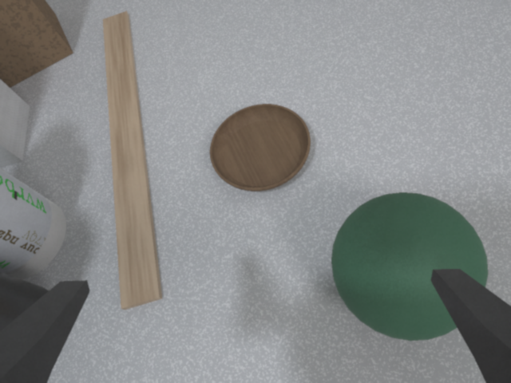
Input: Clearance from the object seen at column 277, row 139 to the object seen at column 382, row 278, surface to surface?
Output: about 5 cm
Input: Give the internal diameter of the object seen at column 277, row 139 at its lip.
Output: about 6 cm
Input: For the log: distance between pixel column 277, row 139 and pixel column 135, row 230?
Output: about 11 cm
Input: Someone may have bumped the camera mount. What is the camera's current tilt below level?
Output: about 61°
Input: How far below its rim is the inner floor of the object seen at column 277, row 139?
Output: about 1 cm
